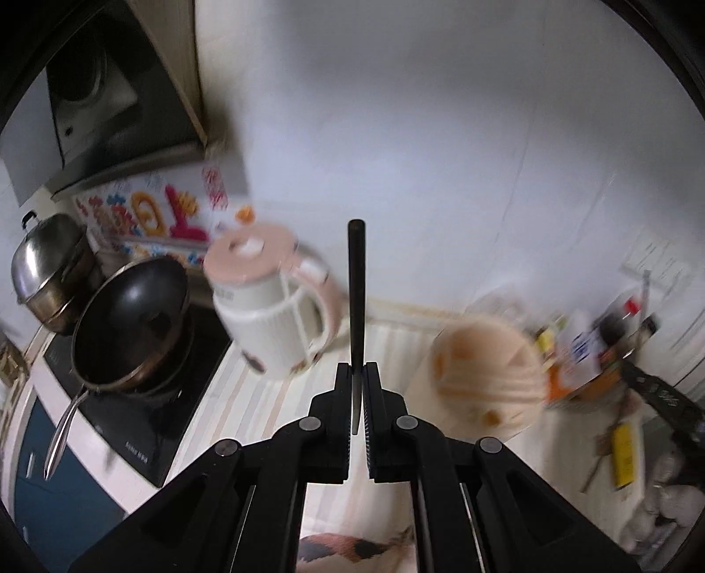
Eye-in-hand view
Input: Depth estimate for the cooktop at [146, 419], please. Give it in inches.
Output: about 13.9 inches
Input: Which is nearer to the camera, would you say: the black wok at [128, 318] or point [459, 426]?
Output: point [459, 426]
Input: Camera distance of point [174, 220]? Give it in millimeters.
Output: about 464 millimeters
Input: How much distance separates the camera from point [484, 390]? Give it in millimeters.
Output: about 226 millimeters
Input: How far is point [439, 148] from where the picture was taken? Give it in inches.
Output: about 10.9 inches
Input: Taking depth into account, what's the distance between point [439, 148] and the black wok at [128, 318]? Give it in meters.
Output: about 0.650 meters
